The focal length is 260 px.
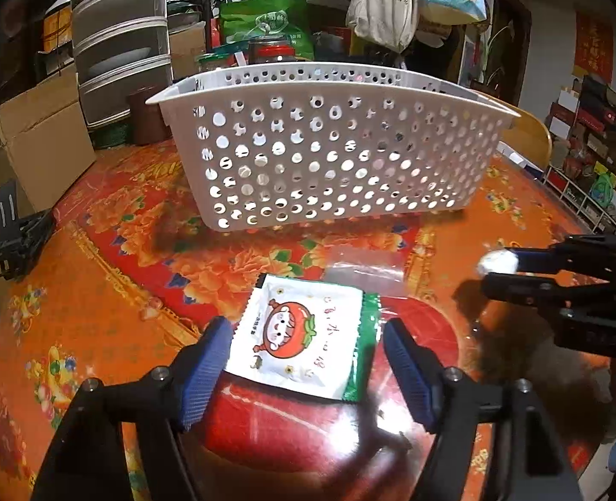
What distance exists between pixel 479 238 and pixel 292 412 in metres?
0.23

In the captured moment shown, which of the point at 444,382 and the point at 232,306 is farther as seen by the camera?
the point at 232,306

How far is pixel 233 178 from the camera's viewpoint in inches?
6.55

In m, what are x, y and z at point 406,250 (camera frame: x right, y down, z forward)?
(0.082, 0.000, 0.208)

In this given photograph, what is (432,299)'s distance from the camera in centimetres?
17.3

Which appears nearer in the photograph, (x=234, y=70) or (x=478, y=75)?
(x=234, y=70)

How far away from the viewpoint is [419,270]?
0.633 ft

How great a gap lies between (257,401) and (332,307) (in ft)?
0.22

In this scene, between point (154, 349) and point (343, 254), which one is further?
point (343, 254)

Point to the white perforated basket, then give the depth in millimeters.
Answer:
(335, 152), 163 millimeters

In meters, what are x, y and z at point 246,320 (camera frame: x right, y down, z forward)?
(-0.035, 0.040, 0.143)

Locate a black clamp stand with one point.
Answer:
(16, 238)

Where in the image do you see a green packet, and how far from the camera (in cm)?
(363, 353), 12.6 cm

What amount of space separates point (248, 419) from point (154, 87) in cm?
50.6

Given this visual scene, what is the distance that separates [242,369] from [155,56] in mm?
615

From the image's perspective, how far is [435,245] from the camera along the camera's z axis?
213 mm

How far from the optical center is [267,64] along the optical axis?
26.6 centimetres

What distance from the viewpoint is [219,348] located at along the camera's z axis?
97mm

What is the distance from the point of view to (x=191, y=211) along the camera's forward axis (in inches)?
9.60

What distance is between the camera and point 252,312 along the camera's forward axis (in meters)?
0.14

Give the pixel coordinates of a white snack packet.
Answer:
[301,336]
